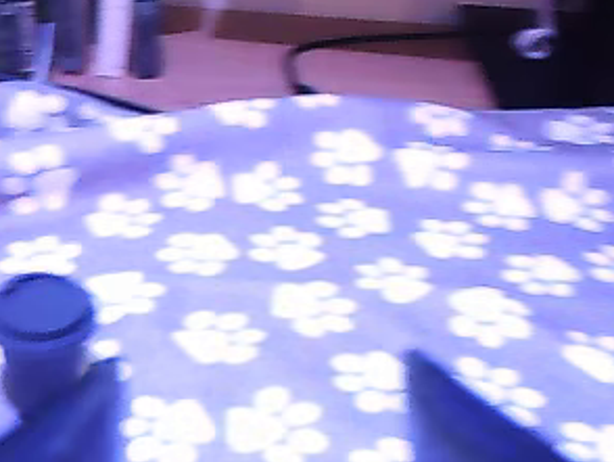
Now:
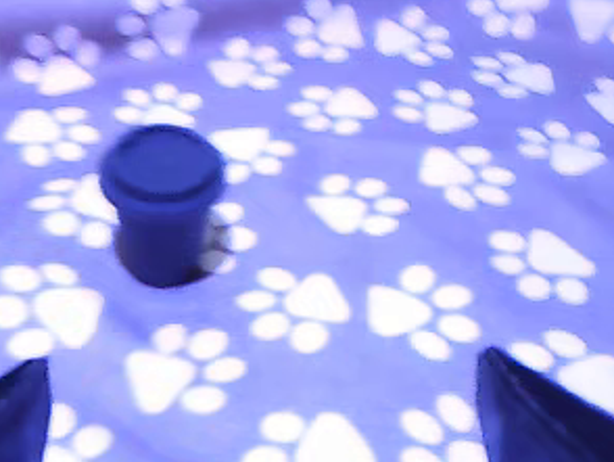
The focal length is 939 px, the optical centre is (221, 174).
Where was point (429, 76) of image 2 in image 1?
[281, 221]
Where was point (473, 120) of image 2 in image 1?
[319, 258]
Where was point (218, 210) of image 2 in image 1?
[92, 347]
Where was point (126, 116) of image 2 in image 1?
[9, 266]
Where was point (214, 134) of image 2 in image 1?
[90, 279]
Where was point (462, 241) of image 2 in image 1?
[310, 364]
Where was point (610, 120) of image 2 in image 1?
[435, 254]
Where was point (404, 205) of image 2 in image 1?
[260, 335]
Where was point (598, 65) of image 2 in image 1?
[424, 208]
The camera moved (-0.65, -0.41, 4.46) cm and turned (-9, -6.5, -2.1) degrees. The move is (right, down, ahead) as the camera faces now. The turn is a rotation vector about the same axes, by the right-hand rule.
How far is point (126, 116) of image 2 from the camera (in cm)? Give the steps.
Match in image 1: (9, 266)
Lens distortion: small
With the camera's turn undone = (9, 266) rotated by (9, 6.5, 2.1) degrees = (119, 112)
Parallax in x = 119 − 126 = -7 px, too small to triangulate
Depth by eye ≈ 34.7 cm
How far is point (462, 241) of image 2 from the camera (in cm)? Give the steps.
Match in image 1: (310, 364)
Lens distortion: small
With the camera's turn undone = (310, 364) rotated by (9, 6.5, 2.1) degrees = (412, 221)
Parallax in x = 412 − 462 = -50 px
Pixels from centre = 412 − 221 = 191 px
Depth = (focal length × move right − pixels from centre × move ahead) ÷ parallax = (939 × (-0.65) − 191 × 4.46) ÷ (-50) = (-610.35 − 851.86) ÷ (-50) = -1462.21 ÷ (-50) = 29.2 cm
